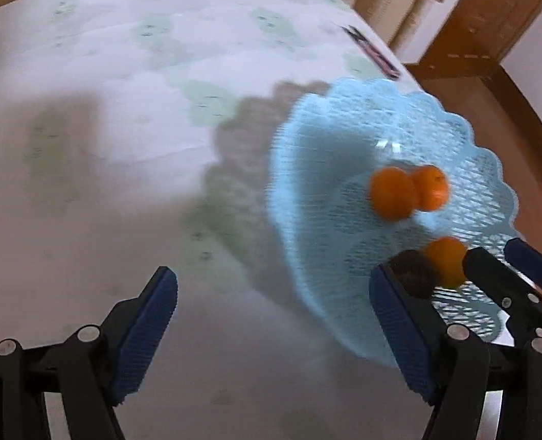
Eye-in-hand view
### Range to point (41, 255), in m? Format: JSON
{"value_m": 0.177}

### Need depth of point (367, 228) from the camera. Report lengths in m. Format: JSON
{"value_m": 0.230}

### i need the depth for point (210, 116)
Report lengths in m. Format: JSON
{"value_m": 0.244}

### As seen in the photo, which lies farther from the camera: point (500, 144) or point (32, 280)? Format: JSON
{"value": "point (500, 144)"}

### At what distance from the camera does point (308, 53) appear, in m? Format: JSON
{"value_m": 0.298}

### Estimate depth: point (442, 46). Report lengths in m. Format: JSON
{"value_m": 1.242}

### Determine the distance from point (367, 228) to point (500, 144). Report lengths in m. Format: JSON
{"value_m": 1.867}

